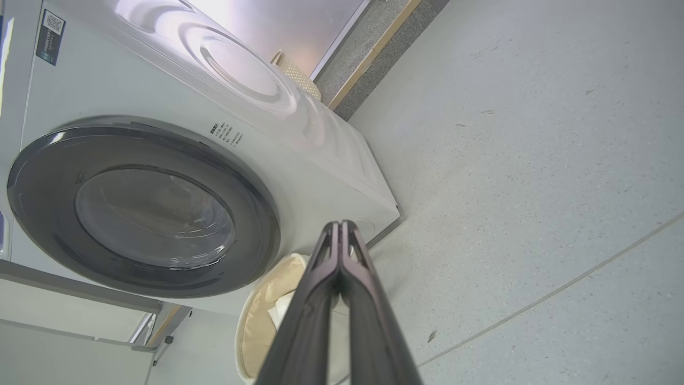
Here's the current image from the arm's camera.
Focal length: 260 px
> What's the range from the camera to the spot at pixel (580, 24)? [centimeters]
It's about 52.3 cm away.
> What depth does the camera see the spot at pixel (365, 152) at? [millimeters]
810 mm, roughly.
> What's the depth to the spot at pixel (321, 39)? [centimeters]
The spot at pixel (321, 39) sits about 125.8 cm away.
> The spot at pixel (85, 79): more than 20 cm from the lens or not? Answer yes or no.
yes
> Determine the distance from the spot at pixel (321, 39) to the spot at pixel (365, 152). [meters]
Estimated: 0.781 m.
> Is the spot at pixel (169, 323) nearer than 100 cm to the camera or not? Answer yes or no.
no
